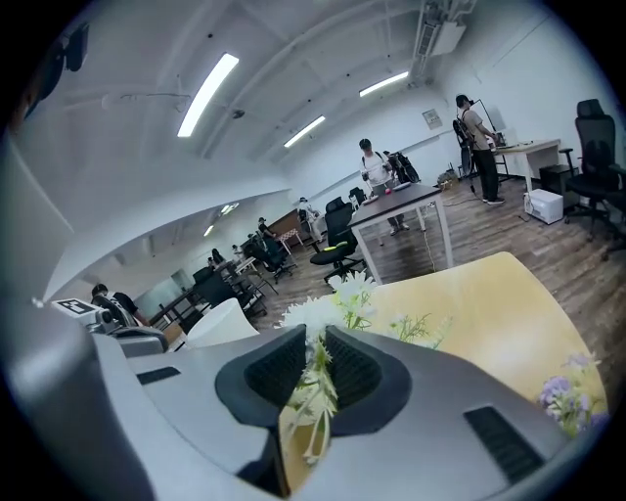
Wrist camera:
Could you estimate how far the surface at (290,218) is from the camera, in feet? Round it. Write numbers in words. -> nineteen feet
Distance to the surface at (256,176) exceeds distance to the surface at (389,287) by how much, in feet? Round it. Write numbers in words. -> twelve feet
How far from the camera would you say the surface at (304,181) is, in feet? Round it. Write numbers in words. -> seventeen feet
Work out how far the surface at (256,176) is from the surface at (304,181). In feet, please. Round it. Write numbers in words. -> six feet
Between the surface at (210,191) and the surface at (290,218), how far is it, in feet? Round it. Write numbers in words. -> eleven feet
Which is nearer to the camera, would you say: the surface at (210,191) or the surface at (429,169)? -> the surface at (210,191)
Where along the depth axis is the surface at (231,167), counting from the camera, in feet? Round it. Write numbers in words. -> eleven feet
